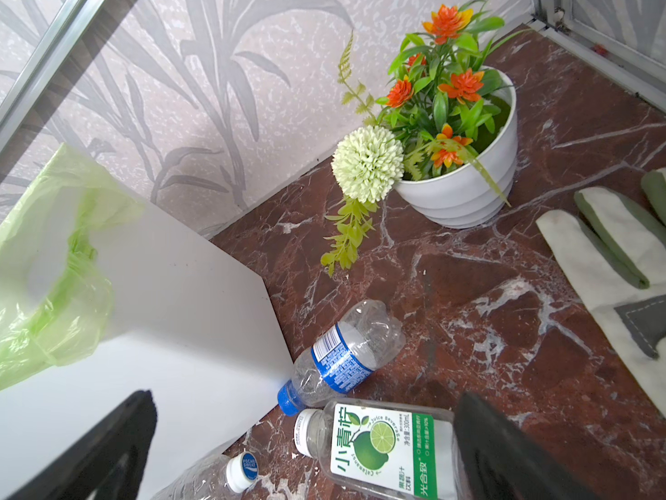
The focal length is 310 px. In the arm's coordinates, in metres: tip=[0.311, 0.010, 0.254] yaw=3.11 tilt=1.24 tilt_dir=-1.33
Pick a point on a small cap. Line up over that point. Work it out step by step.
Small cap: at (240, 464)
Going straight down, the gripper lands at: (482, 460)
Offset right in the picture: about -0.232 m
Offset up in the picture: about 0.006 m
Picture right, in the arm's axes = (cos(yaw), sin(yaw)) = (cos(3.11), sin(3.11)) = (-1.000, 0.032)
Picture up, in the arm's axes = (-sin(yaw), cos(yaw)) = (-0.032, -1.000)
Move = offset right * picture right + offset up * picture up = -0.232 * (-1.000, 0.032) + 0.006 * (-0.032, -1.000) = (0.232, -0.013) m
Goal = tip + move = (0.311, 0.010) + (0.232, -0.013) = (0.543, -0.003) m
Distance to move = sqrt(0.232^2 + (-0.013)^2) = 0.232 m
Lined up before the move (within 0.02 m)? 0.232 >= 0.02, so no
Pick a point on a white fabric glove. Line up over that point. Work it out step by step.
White fabric glove: at (644, 267)
Going straight down, the gripper lands at: (482, 460)
Offset right in the picture: about 0.156 m
Offset up in the picture: about 0.106 m
Picture right, in the arm's axes = (cos(yaw), sin(yaw)) = (cos(3.11), sin(3.11)) = (-1.000, 0.032)
Picture up, in the arm's axes = (-sin(yaw), cos(yaw)) = (-0.032, -1.000)
Move = offset right * picture right + offset up * picture up = 0.156 * (-1.000, 0.032) + 0.106 * (-0.032, -1.000) = (-0.159, -0.101) m
Goal = tip + move = (0.311, 0.010) + (-0.159, -0.101) = (0.152, -0.091) m
Distance to move = sqrt((-0.159)^2 + (-0.101)^2) = 0.188 m
Lined up before the move (within 0.02 m)? 0.188 >= 0.02, so no
